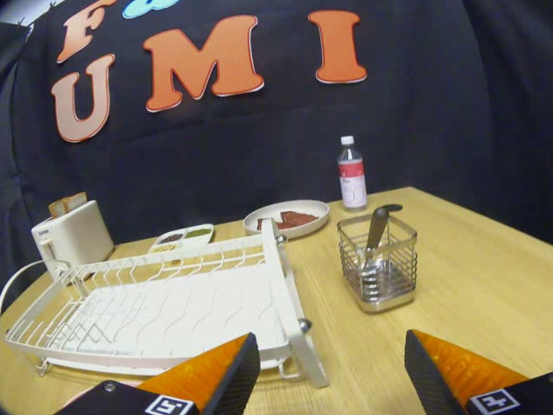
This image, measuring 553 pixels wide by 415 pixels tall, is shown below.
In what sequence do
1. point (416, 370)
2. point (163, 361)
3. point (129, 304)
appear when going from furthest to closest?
point (129, 304), point (163, 361), point (416, 370)

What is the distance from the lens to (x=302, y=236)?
531 mm

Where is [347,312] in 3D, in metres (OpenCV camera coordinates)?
(0.071, 0.125, 0.273)

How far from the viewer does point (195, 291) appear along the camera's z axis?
0.381m

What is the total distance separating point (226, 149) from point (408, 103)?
53.6 centimetres

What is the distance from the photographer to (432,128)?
2.399 feet

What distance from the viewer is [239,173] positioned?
2.492 ft

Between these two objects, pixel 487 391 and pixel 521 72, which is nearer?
pixel 487 391

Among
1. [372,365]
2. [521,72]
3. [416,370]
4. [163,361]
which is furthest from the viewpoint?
[521,72]

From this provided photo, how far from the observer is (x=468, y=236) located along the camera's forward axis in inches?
14.35

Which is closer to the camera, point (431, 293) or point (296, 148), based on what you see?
point (431, 293)

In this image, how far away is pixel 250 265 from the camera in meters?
0.433

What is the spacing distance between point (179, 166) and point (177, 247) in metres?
0.279

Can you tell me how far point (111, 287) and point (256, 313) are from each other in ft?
0.979

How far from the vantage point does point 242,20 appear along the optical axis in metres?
0.641

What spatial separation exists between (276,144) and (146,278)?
497 millimetres

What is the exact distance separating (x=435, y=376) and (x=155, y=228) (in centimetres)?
82.1

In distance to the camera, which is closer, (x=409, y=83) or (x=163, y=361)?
(x=163, y=361)

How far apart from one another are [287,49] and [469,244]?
705 millimetres

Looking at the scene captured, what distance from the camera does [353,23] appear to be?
0.658 m

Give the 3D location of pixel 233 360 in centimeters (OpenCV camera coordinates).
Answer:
(-2.3, 8.0, 11.4)

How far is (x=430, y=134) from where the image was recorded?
2.415 feet

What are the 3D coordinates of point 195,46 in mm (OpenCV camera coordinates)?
(-247, -510, 658)
